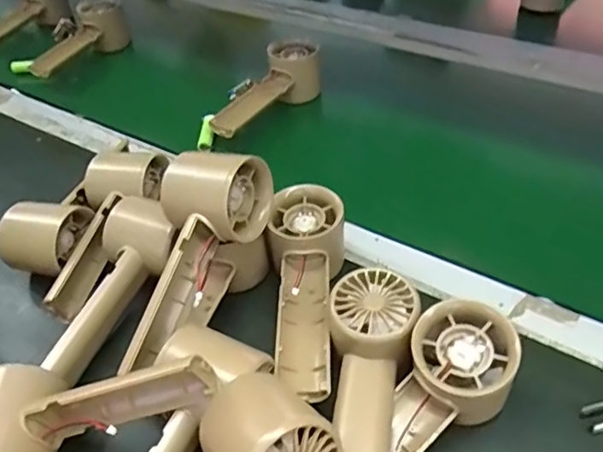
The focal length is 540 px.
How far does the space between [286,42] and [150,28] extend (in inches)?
47.40

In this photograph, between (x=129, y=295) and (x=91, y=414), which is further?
(x=129, y=295)

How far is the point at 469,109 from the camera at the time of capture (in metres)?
0.78

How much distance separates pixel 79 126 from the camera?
1.952 feet

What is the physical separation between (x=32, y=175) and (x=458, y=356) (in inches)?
19.50

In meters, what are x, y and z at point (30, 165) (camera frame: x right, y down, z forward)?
(-0.295, -0.066, 0.592)

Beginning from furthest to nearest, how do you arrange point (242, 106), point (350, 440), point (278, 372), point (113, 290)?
point (242, 106)
point (113, 290)
point (278, 372)
point (350, 440)

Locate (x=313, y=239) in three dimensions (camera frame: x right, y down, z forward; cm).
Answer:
(0.9, 0.9, 38.2)

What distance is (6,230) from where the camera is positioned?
0.40m

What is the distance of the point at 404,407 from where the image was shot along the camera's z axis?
1.033ft

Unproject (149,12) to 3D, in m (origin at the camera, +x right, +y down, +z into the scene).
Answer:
(-0.448, -0.632, 1.607)

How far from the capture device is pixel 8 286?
0.51m

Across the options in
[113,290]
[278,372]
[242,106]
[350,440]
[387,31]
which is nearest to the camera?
[350,440]

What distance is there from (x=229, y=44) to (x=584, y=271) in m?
1.61

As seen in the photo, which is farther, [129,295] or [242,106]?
[242,106]

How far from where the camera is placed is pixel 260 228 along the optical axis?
14.77 inches

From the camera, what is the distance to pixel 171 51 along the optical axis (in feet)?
6.05

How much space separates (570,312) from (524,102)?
47.4 cm

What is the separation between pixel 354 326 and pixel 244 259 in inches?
4.29

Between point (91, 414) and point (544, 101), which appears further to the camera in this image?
point (544, 101)

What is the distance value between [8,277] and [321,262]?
12.39 inches

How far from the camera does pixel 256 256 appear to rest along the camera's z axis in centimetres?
40.0

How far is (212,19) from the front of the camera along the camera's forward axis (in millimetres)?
1870
